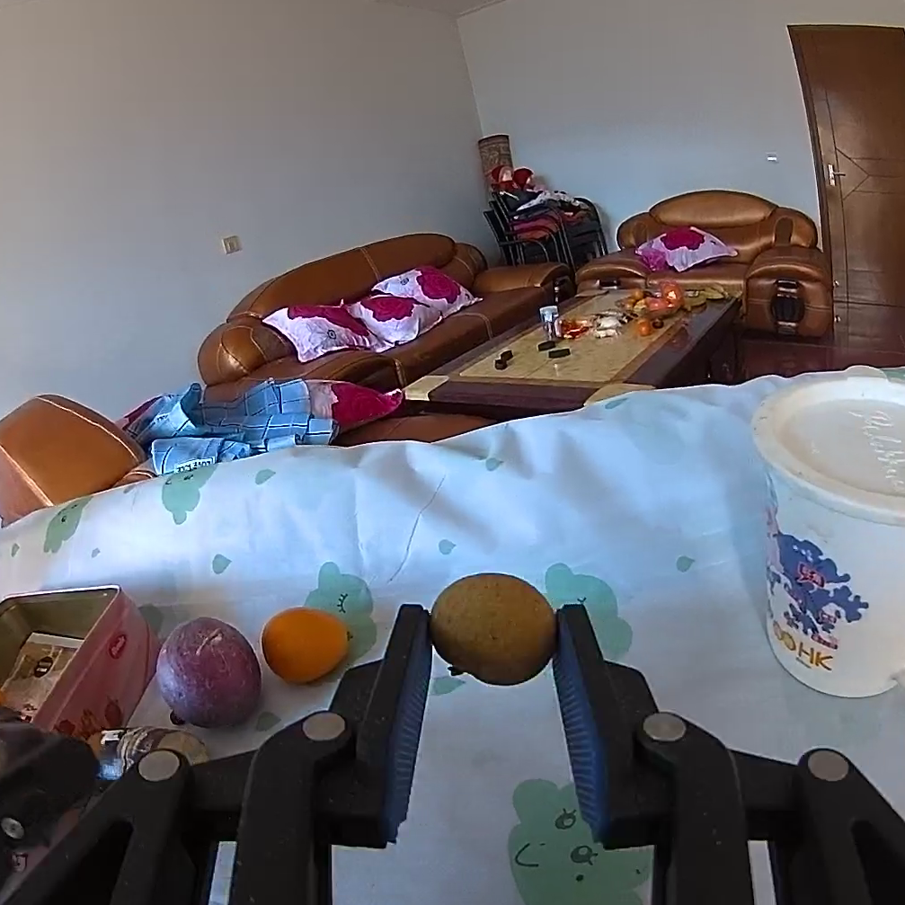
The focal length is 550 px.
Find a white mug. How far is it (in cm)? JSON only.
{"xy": [892, 482], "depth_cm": 13.5}
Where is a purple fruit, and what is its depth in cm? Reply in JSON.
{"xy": [208, 673], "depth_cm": 20.2}
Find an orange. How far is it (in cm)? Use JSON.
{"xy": [303, 640], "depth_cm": 23.4}
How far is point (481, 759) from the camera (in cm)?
18.8
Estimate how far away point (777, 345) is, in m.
2.744
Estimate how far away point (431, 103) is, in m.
3.509
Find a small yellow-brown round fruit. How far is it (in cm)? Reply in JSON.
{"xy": [492, 624], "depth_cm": 11.0}
